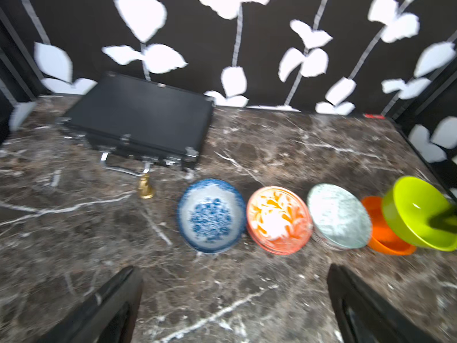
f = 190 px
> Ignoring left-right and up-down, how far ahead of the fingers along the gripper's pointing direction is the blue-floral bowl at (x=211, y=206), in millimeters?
238 mm
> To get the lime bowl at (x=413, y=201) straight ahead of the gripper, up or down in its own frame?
down
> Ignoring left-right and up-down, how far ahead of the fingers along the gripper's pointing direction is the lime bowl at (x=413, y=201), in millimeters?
221 mm
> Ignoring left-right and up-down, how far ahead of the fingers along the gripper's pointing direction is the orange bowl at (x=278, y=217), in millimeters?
241 mm
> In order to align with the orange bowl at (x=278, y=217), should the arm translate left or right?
right
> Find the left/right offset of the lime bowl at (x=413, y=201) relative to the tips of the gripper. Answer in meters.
right 0.323 m
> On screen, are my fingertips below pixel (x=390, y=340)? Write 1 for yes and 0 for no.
0
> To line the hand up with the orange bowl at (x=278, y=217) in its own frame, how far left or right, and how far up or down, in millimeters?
right 89 mm, down 176 mm
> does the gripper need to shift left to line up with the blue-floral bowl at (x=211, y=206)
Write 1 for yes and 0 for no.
1
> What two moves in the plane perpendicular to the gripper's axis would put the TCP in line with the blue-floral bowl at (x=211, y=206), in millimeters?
left 44 mm, down 148 mm
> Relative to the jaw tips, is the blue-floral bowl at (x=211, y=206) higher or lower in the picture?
higher
